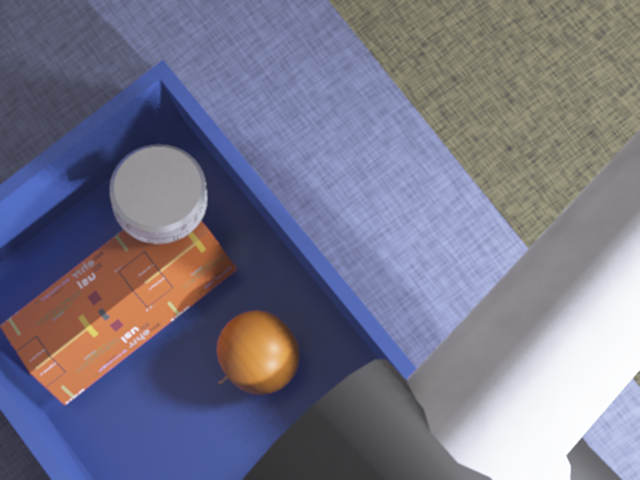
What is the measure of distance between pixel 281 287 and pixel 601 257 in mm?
727

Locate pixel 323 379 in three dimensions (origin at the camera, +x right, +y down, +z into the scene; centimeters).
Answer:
(0.3, 12.9, 145.1)

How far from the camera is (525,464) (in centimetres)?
74.2

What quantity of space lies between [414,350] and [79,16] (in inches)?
18.72

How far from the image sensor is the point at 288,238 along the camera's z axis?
1.389 m

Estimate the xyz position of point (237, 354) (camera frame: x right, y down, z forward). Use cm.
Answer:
(-7.3, 10.1, 139.0)

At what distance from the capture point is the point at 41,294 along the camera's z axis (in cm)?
143.2

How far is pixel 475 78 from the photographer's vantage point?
227.5cm

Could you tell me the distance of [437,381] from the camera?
749 millimetres

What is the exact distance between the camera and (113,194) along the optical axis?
138.6cm

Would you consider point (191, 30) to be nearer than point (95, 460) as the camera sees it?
No

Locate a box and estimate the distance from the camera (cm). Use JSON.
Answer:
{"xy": [112, 307], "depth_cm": 139.7}

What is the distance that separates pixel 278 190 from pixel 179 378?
20.2 centimetres

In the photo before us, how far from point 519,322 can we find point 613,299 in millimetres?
48

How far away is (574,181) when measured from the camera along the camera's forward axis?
2.223 metres

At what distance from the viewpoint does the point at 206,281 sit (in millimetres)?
1446

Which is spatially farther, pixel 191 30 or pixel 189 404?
pixel 191 30
